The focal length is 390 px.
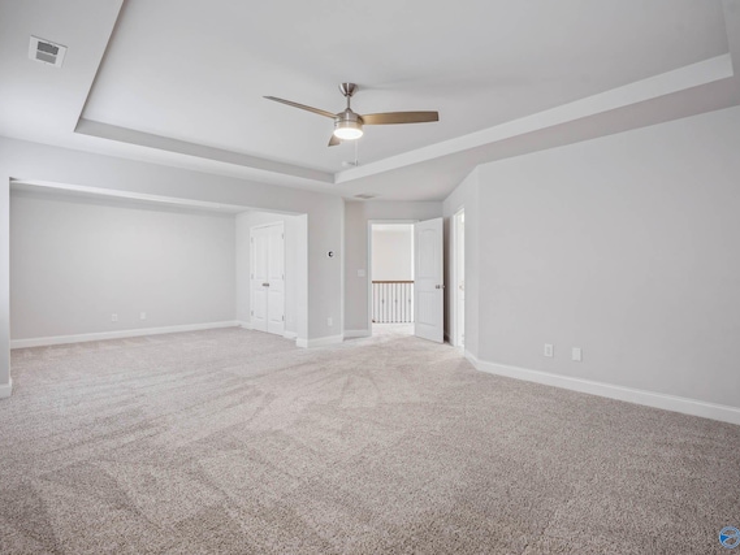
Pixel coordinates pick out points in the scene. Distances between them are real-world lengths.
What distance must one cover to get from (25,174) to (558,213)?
5.48m

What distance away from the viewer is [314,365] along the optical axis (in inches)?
200

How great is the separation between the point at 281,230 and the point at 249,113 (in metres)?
4.04

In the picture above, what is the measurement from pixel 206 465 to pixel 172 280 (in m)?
6.30

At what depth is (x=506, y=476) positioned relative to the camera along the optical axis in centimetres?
230

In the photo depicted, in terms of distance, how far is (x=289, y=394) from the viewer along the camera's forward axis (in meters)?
3.91

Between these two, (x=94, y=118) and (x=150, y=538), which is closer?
(x=150, y=538)

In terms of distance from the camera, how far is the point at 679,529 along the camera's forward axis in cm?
181

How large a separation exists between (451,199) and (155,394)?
5010 millimetres

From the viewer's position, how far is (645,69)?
109 inches

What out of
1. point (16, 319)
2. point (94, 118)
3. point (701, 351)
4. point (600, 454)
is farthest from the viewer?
point (16, 319)

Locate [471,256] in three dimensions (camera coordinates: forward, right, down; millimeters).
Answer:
(5219, 1374, -281)

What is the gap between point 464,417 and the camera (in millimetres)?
3241

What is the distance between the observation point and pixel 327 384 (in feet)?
14.0

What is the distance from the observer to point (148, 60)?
9.03ft

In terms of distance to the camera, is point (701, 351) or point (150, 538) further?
point (701, 351)

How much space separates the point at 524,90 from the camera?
3113 millimetres

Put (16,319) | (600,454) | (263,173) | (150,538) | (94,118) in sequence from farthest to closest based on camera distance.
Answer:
(16,319) > (263,173) > (94,118) > (600,454) > (150,538)

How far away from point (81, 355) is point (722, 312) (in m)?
7.65

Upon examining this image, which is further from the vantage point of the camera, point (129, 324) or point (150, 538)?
point (129, 324)

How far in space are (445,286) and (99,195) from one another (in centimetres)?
620

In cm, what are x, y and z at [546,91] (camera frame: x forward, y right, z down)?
(312, 144, -151)

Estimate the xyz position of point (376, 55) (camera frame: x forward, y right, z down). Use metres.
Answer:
(2.65, 0.05, -1.51)
